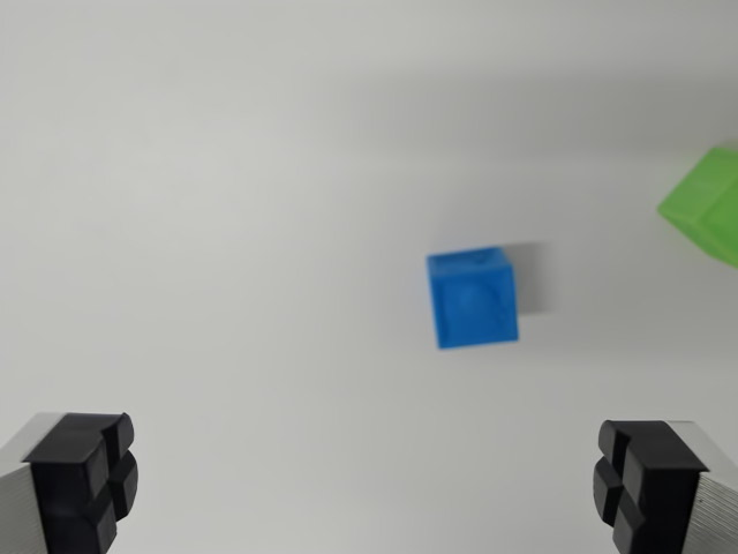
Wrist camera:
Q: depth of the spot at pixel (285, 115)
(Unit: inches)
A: That's 16.0 in.
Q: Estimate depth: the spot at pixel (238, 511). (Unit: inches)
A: Maybe 19.4 in.
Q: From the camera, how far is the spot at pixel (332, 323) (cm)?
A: Close to 44.5 cm.
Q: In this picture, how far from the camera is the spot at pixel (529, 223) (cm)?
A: About 41.8 cm.
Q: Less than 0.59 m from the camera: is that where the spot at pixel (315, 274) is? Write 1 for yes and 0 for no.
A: 1
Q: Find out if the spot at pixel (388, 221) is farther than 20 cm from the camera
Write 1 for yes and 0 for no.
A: 1
